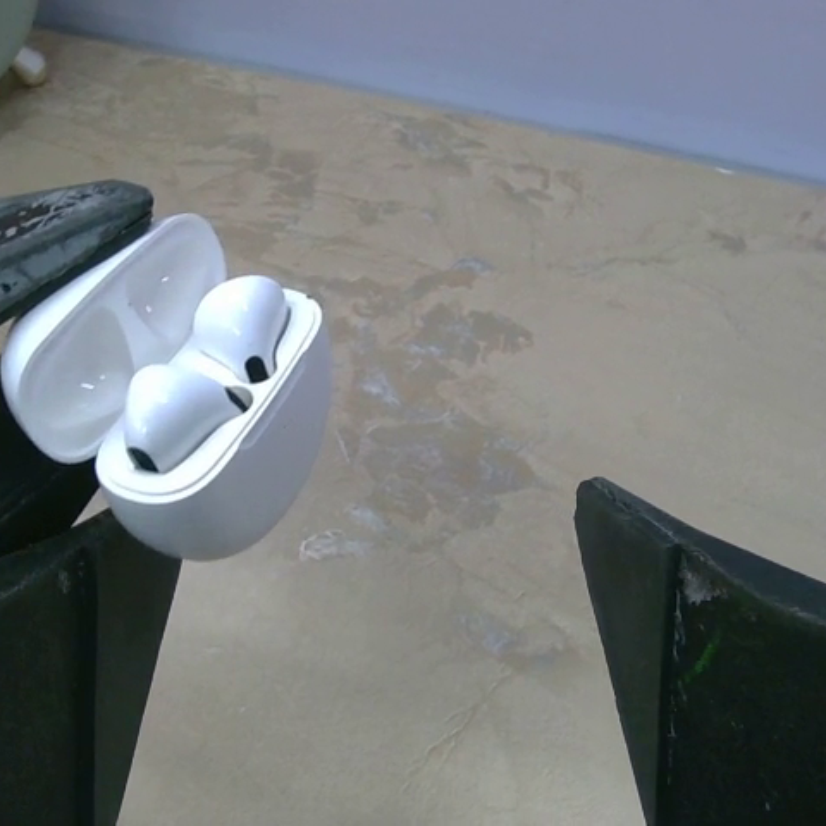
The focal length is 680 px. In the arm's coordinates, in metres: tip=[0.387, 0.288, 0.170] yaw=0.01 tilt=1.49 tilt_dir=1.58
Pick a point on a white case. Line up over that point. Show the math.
White case: at (73, 353)
Going straight down, the gripper lands at: (385, 672)
Error right in the image ≈ -0.042 m
Error up in the image ≈ -0.011 m (as if seen from straight overhead; perspective puts the point's pixel above the landing spot)
Image right, in the arm's axes = (cos(yaw), sin(yaw)) = (cos(0.01), sin(0.01)) = (1.000, 0.010)
Image up, in the arm's axes = (-sin(yaw), cos(yaw)) = (-0.010, 1.000)
Move = error right × image right + error up × image up = -0.042 × (1.000, 0.010) + (-0.011) × (-0.010, 1.000) = (-0.042, -0.011) m
New position = tip + move = (0.387, 0.288) + (-0.042, -0.011) = (0.345, 0.277) m
Distance to move = √((-0.042)² + (-0.011)²) = 0.043 m
Lined up to begin with (within 0.02 m)? 0.043 ≥ 0.02, so no
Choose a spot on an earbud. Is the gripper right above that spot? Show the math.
Earbud: at (241, 317)
Going straight down, the gripper lands at: (385, 672)
Error right in the image ≈ -0.021 m
Error up in the image ≈ 0.000 m
Image right, in the arm's axes = (cos(yaw), sin(yaw)) = (cos(0.01), sin(0.01)) = (1.000, 0.010)
Image up, in the arm's axes = (-sin(yaw), cos(yaw)) = (-0.010, 1.000)
Move = error right × image right + error up × image up = -0.021 × (1.000, 0.010) + 0.000 × (-0.010, 1.000) = (-0.021, 0.000) m
New position = tip + move = (0.387, 0.288) + (-0.021, 0.000) = (0.366, 0.288) m
Distance to move = √((-0.021)² + 0.000²) = 0.021 m
Lined up (within 0.02 m)? 0.021 ≥ 0.02, so no
